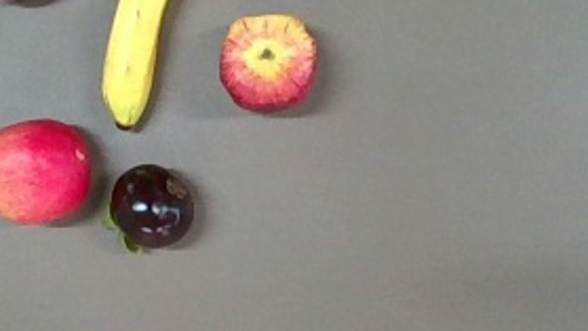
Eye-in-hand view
Query: Estimate the width of the dark plum-like fruit near x=148, y=199: is it above 10 cm? Reply YES or NO.
Result: NO.
Query: To get to the plain red round fruit near x=32, y=173 in this view, which way must the dark plum-like fruit near x=148, y=199 slide, left or right?
Result: Left.
